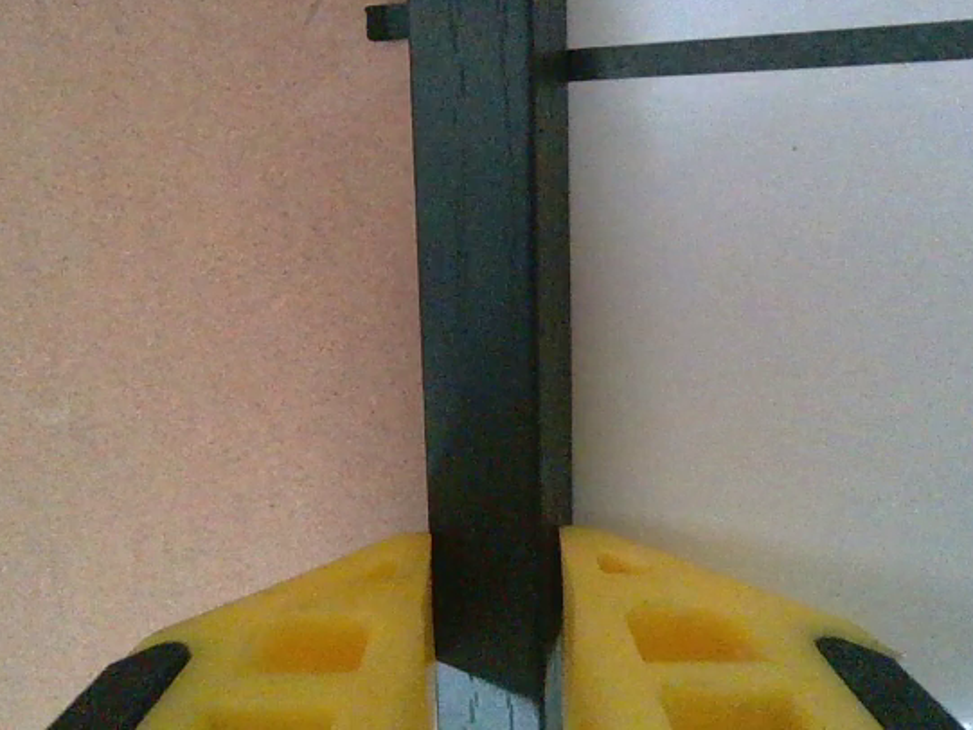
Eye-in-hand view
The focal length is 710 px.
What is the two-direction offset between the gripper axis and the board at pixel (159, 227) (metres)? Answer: Move 0.053 metres left and 0.034 metres up.
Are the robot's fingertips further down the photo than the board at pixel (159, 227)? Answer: Yes.
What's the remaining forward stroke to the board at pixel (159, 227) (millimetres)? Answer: Approximately 36 millimetres.
